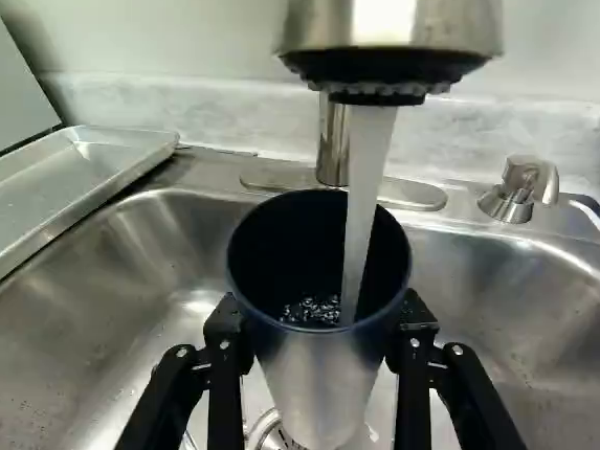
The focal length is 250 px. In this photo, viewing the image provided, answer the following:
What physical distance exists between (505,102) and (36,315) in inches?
21.91

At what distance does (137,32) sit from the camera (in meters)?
0.38

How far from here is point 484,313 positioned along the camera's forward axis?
0.933ft

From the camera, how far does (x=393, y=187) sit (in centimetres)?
31.4

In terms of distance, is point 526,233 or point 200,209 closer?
point 526,233

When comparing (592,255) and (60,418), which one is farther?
(60,418)

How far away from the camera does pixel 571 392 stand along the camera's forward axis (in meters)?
0.24

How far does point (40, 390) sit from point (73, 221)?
7.02 inches

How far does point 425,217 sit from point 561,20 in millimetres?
250

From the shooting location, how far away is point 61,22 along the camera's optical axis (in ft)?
1.33

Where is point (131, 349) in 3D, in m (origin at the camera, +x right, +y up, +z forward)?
(-0.234, -0.173, 0.356)

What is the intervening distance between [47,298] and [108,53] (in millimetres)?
378

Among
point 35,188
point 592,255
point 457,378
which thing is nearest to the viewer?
point 457,378

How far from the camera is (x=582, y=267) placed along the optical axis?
0.21m

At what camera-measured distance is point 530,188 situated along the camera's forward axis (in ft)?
0.74

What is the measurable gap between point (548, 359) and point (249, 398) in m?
0.37

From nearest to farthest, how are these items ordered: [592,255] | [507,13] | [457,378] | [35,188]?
[457,378]
[592,255]
[507,13]
[35,188]

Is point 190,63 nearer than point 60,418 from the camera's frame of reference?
No

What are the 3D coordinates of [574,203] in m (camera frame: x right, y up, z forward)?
(0.331, 0.026, 0.275)

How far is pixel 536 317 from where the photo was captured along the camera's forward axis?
248 millimetres

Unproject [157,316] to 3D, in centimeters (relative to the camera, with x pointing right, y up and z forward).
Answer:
(-21.7, -14.1, 39.3)

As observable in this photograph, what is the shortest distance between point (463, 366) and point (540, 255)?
21.8 centimetres

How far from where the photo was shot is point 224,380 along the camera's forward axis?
0.347ft
